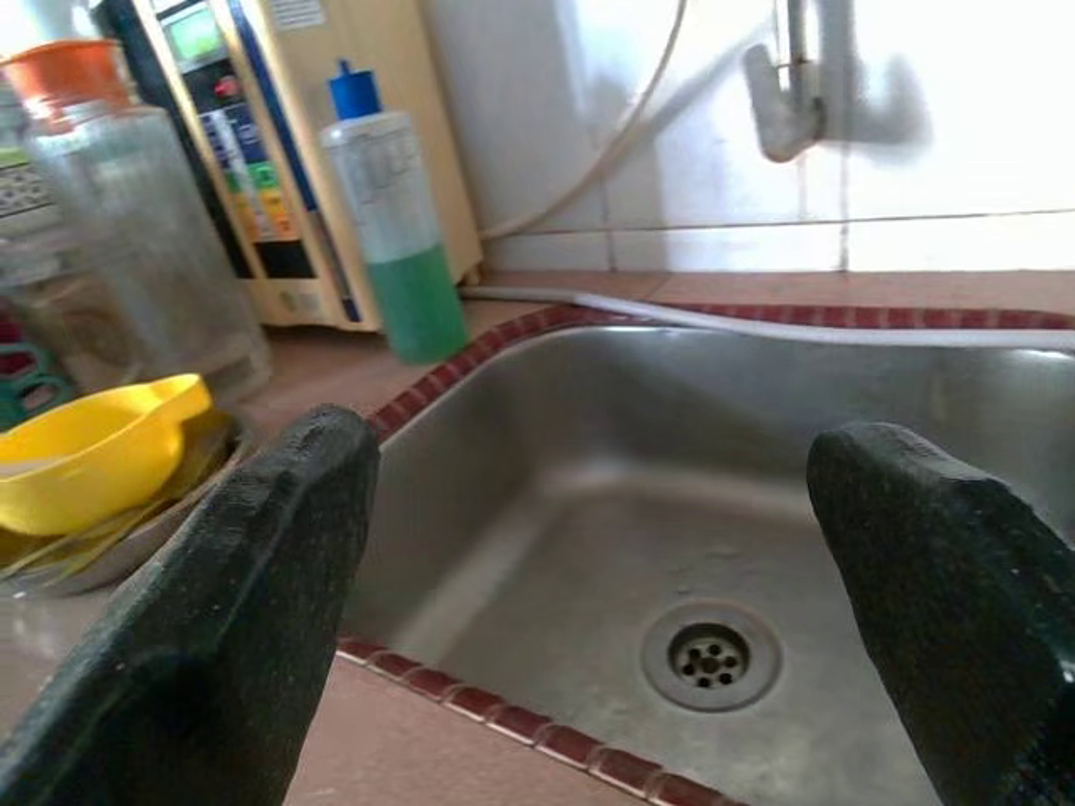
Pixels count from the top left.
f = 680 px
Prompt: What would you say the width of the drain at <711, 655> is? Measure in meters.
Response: Approximately 0.082 meters.

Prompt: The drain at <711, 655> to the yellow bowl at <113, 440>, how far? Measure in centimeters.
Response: ~36.9 centimeters

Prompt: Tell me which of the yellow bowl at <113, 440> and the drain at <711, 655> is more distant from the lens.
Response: I think the drain.

